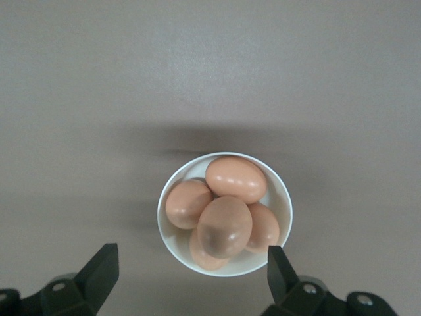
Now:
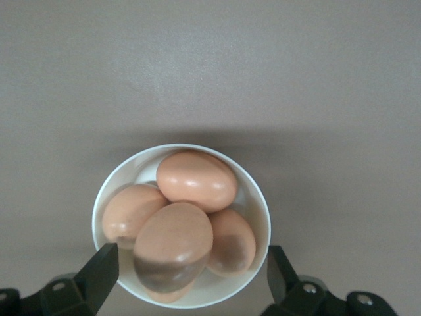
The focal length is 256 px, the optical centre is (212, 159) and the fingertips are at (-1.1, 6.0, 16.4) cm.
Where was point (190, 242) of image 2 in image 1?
[238, 225]
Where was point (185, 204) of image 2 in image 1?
[232, 197]
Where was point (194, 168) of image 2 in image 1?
[235, 170]
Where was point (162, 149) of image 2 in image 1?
[213, 155]
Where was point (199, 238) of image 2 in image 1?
[244, 222]
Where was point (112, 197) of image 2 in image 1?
[172, 190]
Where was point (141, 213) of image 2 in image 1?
[196, 203]
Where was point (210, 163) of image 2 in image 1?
[246, 166]
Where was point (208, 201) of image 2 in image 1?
[246, 195]
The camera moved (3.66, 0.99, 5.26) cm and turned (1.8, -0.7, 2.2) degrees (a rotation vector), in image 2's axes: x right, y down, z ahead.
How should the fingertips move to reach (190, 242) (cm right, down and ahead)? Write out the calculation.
Match in image 1: (238, 225)
Lens distortion: small
Corrected for the turn = (238, 225) rotated by (-1.8, 0.7, -2.2) degrees = (244, 233)
Shift in x = 244 - 190 = 54 px
Pixels from centre = 244 - 212 = 32 px
Depth = (focal length * move right - pixels from centre * move ahead) / shift = (256 * 3.66 - 32 * 5.26) / 54 = (936.96 - 168.32) / 54 = 768.64 / 54 = 14.2 cm
Right of the camera = (x - centre x) * depth / focal length = (190 - 212) * 14.2 / 256 = -1.2 cm
Down from the camera = (y - centre y) * depth / focal length = (242 - 159) * 14.2 / 256 = 4.6 cm
Offset = (right, down, depth) - fingertips = (-1.2, 4.6, 14.2) - (-1.1, 6.0, 16.4) = (-0.1, -1.4, -2.2) cm
Is that point where the fingertips would close? maybe
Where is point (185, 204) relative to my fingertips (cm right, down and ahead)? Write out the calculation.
Match in image 1: (232, 197)
Lens distortion: small
Corrected for the turn = (232, 197) rotated by (-1.8, 0.7, -2.2) degrees = (237, 204)
Shift in x = 237 - 185 = 52 px
Pixels from centre = 237 - 212 = 25 px
Depth = (focal length * move right - pixels from centre * move ahead) / shift = (256 * 3.66 - 25 * 5.26) / 52 = (936.96 - 131.5) / 52 = 805.46 / 52 = 15.5 cm
Right of the camera = (x - centre x) * depth / focal length = (185 - 212) * 15.5 / 256 = -1.6 cm
Down from the camera = (y - centre y) * depth / focal length = (204 - 159) * 15.5 / 256 = 2.7 cm
Offset = (right, down, depth) - fingertips = (-1.6, 2.7, 15.5) - (-1.1, 6.0, 16.4) = (-0.5, -3.3, -0.9) cm
Is that point where the fingertips would close? no
